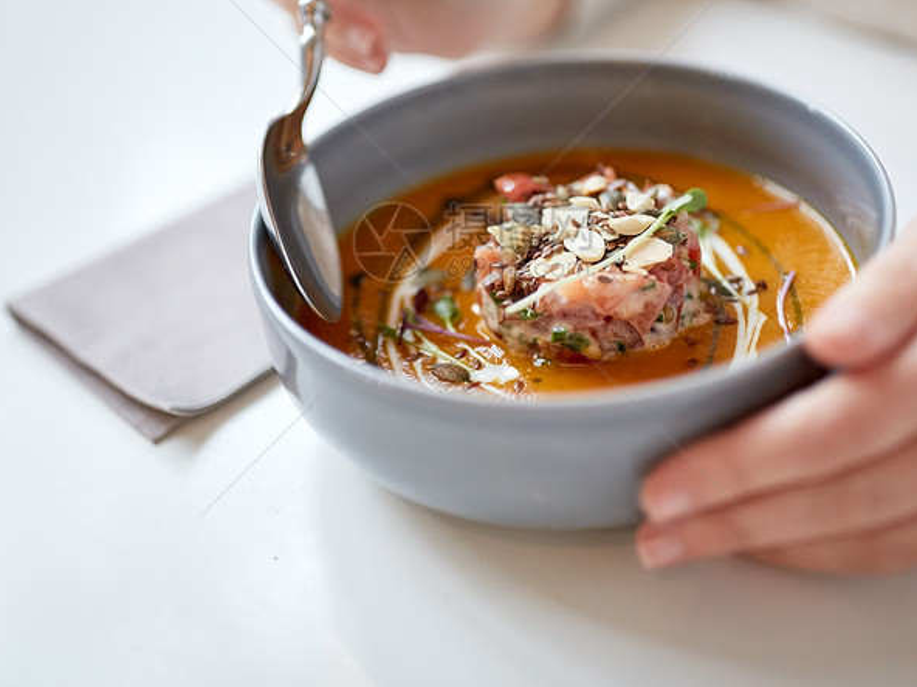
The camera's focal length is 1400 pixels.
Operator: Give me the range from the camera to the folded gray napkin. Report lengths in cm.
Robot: 45.9
